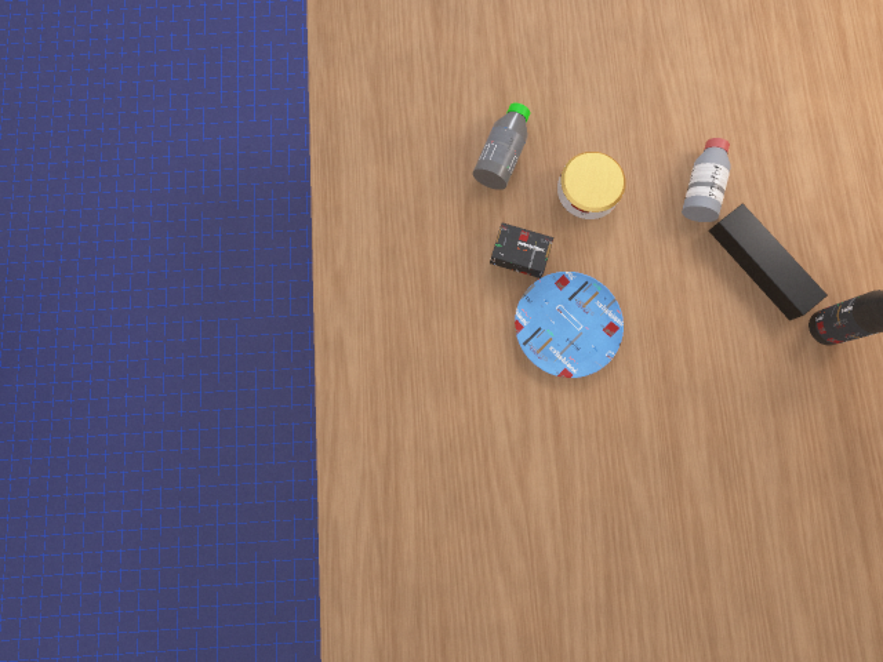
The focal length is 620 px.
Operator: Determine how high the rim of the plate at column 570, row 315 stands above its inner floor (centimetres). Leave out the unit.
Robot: 0.8
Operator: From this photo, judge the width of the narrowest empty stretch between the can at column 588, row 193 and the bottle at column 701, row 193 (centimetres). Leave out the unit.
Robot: 8.1
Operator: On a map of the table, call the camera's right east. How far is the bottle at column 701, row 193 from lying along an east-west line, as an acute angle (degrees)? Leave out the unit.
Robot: 72
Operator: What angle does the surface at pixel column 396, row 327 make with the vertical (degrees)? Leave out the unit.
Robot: 90
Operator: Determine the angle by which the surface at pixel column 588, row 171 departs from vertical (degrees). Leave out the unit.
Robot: 90
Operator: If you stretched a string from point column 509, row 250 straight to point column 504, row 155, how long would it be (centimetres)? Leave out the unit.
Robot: 12.4
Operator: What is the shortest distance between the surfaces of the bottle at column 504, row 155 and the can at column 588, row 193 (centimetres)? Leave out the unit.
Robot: 6.0
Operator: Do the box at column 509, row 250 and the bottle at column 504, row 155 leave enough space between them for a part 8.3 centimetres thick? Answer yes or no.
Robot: no
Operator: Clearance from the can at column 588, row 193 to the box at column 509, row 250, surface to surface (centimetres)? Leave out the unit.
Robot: 5.1
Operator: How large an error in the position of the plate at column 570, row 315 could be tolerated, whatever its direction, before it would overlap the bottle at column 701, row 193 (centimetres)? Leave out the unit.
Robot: 14.5
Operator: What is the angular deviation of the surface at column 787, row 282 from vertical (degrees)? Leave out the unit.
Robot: 89
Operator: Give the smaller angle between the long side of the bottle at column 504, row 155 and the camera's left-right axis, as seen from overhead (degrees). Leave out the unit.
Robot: 67
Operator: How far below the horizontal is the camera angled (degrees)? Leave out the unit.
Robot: 79
